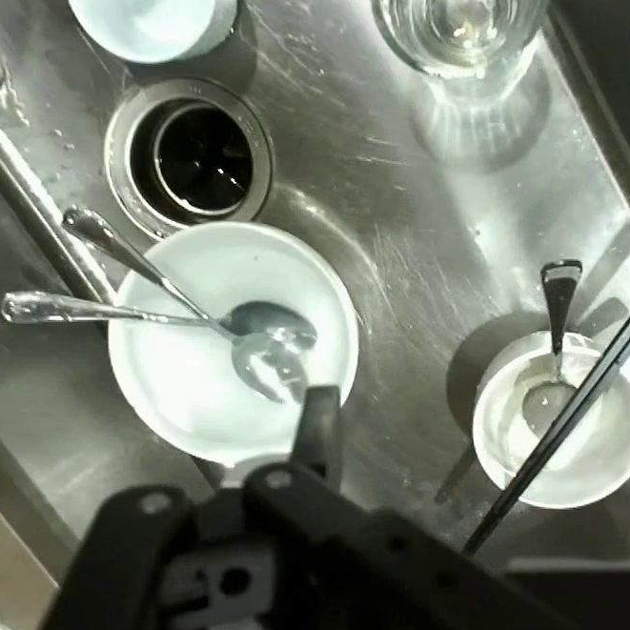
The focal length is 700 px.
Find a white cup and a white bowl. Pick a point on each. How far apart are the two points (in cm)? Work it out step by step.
White cup: at (152, 31), depth ≈ 40.8 cm
White bowl: at (235, 263), depth ≈ 46.2 cm
Offset across the image ≈ 13.4 cm
Depth offset = 46.2 − 40.8 = 5.4 cm
Total distance = √(offset across the image² + depth offset²) = √(13.4² + 5.4²) = 14.4 cm
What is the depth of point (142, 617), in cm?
8.5
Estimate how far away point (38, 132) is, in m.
0.49
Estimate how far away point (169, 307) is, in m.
0.46
